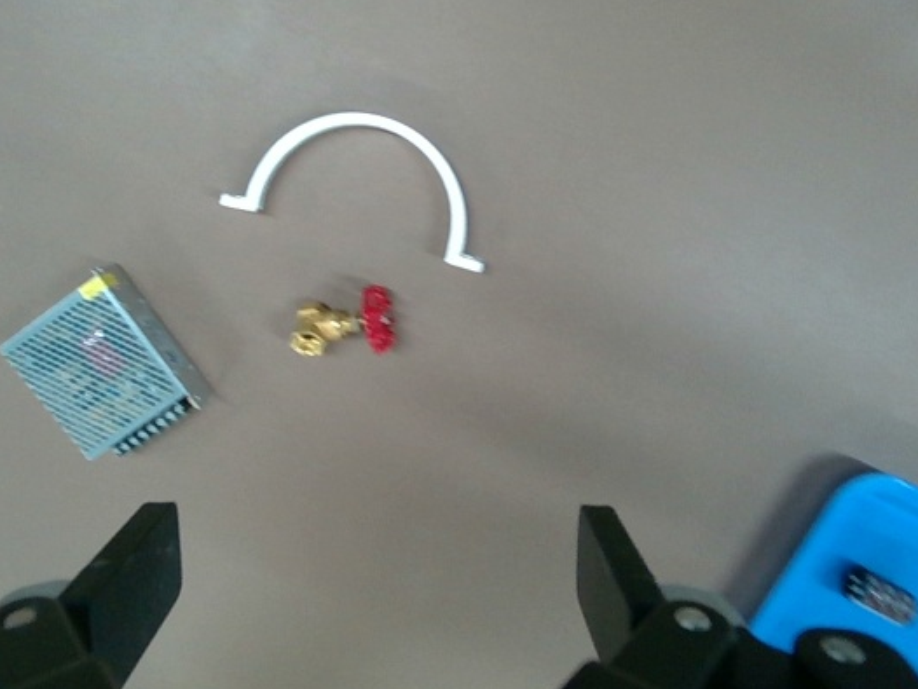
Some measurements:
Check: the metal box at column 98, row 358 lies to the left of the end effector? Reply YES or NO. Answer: YES
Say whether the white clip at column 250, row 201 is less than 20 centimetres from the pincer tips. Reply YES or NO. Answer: NO
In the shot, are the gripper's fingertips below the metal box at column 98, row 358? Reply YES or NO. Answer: YES.
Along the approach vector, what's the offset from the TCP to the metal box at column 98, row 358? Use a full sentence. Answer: Counting only the direction the gripper points, the metal box at column 98, row 358 is ahead of the jaw tips by 34.3 centimetres.
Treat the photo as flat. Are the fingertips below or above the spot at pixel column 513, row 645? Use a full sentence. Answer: The fingertips appear above the spot at pixel column 513, row 645 in the photo.
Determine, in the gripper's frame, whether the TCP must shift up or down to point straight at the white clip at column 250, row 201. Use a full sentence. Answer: To aim directly at the white clip at column 250, row 201, the end effector must shift, in its own frame, up.
